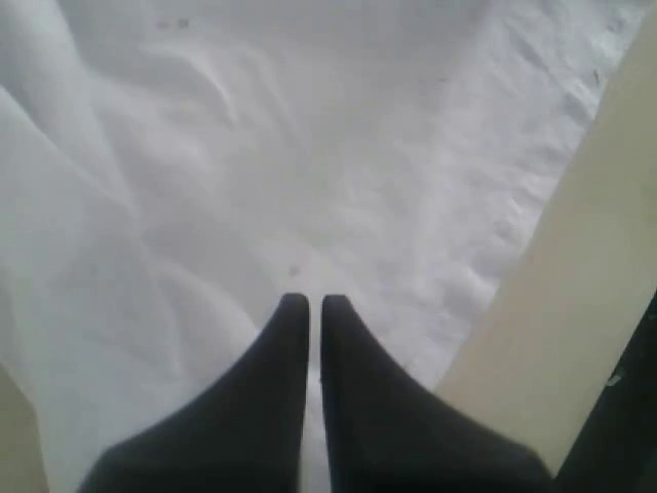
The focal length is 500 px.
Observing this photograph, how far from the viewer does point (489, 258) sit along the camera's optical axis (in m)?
0.269

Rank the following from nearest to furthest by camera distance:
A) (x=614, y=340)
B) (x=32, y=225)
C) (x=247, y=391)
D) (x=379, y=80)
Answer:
(x=247, y=391), (x=32, y=225), (x=379, y=80), (x=614, y=340)

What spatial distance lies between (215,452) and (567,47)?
315mm

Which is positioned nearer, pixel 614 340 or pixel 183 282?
pixel 183 282

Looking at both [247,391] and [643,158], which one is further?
[643,158]

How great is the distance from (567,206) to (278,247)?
17.5 centimetres

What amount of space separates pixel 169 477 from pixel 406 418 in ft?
0.101

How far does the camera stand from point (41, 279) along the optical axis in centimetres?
18.8

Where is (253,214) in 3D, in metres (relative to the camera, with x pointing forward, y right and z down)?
(0.220, -0.032, -0.004)

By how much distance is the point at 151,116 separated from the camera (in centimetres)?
20.6

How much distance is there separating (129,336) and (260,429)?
0.503 ft

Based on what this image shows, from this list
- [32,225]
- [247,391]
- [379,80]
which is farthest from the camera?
[379,80]

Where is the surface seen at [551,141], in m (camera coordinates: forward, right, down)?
(0.291, 0.129, -0.047)

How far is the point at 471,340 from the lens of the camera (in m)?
0.262

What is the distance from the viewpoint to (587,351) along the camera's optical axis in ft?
0.965

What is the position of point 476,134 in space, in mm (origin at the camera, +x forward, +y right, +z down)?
(270, 80, -48)

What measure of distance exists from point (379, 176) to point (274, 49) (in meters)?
0.076

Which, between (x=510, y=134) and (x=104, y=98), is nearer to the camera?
(x=104, y=98)

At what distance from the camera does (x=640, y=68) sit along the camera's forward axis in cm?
32.5

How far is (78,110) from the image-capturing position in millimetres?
195

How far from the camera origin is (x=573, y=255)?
0.294 m

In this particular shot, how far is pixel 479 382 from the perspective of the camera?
0.263m

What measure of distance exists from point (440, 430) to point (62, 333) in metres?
0.170
